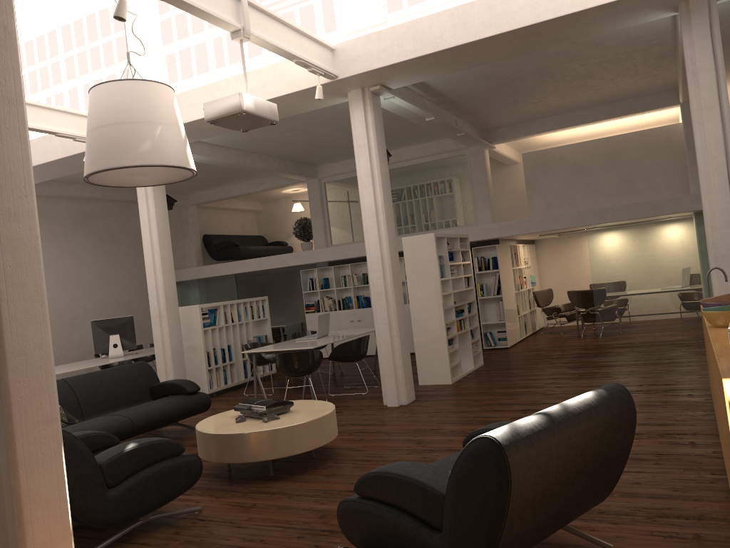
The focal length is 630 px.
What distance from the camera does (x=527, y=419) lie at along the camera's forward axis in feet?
11.5

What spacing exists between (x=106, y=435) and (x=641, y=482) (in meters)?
5.11

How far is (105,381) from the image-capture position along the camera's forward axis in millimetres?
9355

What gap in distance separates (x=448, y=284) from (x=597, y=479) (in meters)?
8.01

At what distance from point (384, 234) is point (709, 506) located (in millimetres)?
6068

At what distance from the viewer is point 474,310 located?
13.0 metres

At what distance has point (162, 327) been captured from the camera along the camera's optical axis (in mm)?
12035

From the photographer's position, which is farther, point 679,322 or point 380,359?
point 679,322

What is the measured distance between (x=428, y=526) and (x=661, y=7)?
7.32 metres

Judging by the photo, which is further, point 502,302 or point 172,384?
point 502,302

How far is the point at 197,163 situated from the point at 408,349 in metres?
8.22

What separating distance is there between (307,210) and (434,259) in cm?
1187

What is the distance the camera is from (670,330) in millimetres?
13428

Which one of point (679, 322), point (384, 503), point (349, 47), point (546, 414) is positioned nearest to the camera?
point (546, 414)

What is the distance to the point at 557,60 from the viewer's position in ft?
35.1

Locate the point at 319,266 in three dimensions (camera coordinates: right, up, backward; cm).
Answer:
(-130, 21, -1781)

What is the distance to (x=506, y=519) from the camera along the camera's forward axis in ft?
10.6

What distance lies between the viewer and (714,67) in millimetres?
7731

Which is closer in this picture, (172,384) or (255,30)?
(255,30)

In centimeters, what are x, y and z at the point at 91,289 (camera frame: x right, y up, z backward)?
(-722, -40, -1669)

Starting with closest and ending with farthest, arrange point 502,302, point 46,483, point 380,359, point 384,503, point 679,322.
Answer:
1. point 384,503
2. point 46,483
3. point 380,359
4. point 679,322
5. point 502,302

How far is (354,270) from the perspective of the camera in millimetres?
17044

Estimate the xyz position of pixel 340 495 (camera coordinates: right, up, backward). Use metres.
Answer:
(-0.23, -2.10, -6.00)
